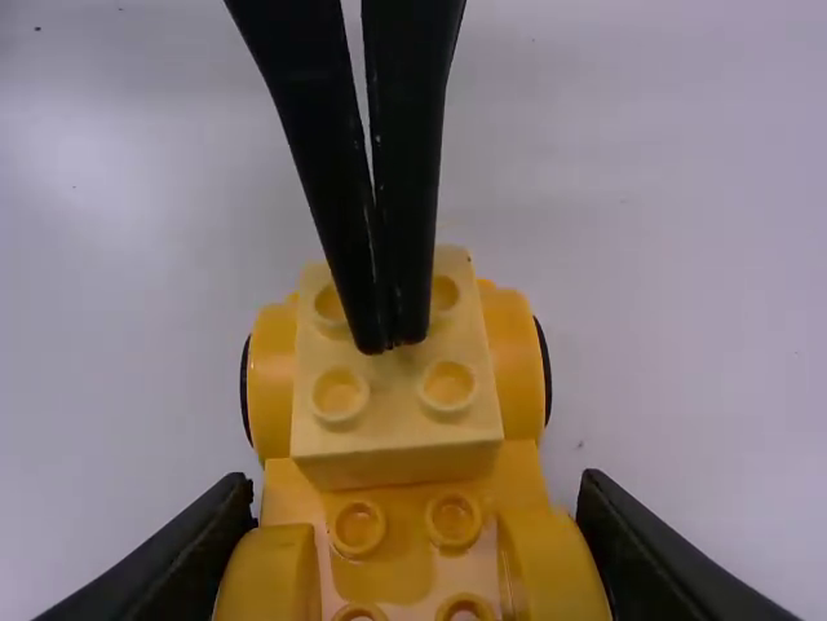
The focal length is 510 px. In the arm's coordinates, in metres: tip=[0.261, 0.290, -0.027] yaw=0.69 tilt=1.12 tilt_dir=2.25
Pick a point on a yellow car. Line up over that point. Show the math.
Yellow car: at (525, 485)
Spot straight below the gripper: (418, 502)
Offset right in the image ≈ 0.018 m
Offset up in the image ≈ 0.000 m
Image right, in the arm's axes = (cos(yaw), sin(yaw)) = (cos(0.69), sin(0.69)) = (0.771, 0.637)
Image up, in the arm's axes = (-sin(yaw), cos(yaw)) = (-0.637, 0.771)
Move = offset right * image right + offset up * image up = 0.018 * (0.771, 0.637) + 0.000 * (-0.637, 0.771) = (0.014, 0.011) m
New position = tip + move = (0.261, 0.290) + (0.014, 0.011) = (0.275, 0.301) m
Length of the move = sqrt(0.014^2 + 0.011^2) = 0.018 m
Lined up to begin with (within 0.02 m)? 0.018 < 0.02, so yes
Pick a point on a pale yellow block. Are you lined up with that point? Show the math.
Pale yellow block: at (389, 426)
Spot straight below the gripper: (418, 502)
Offset right in the image ≈ -0.004 m
Offset up in the image ≈ 0.002 m
Image right, in the arm's axes = (cos(yaw), sin(yaw)) = (cos(0.69), sin(0.69)) = (0.771, 0.637)
Image up, in the arm's axes = (-sin(yaw), cos(yaw)) = (-0.637, 0.771)
Move = offset right * image right + offset up * image up = -0.004 * (0.771, 0.637) + 0.002 * (-0.637, 0.771) = (-0.004, -0.001) m
New position = tip + move = (0.261, 0.290) + (-0.004, -0.001) = (0.257, 0.289) m
Length of the move = sqrt((-0.004)^2 + (-0.001)^2) = 0.004 m
Lined up (within 0.02 m)? 0.004 < 0.02, so yes
